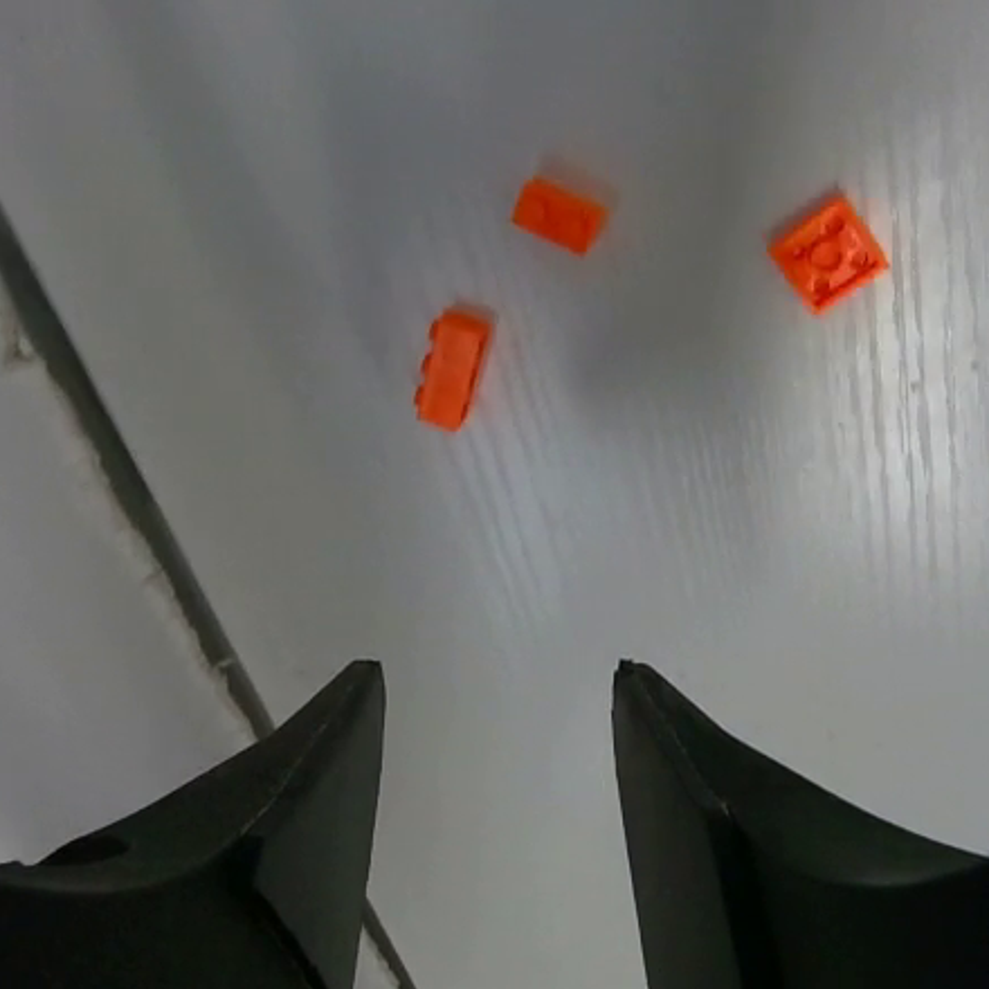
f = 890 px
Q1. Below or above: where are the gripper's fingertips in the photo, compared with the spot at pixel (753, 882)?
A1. above

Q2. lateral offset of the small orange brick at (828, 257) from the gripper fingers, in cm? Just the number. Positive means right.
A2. 6.2

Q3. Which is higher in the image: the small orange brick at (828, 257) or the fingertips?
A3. the small orange brick at (828, 257)

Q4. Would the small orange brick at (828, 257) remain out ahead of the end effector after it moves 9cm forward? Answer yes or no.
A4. no

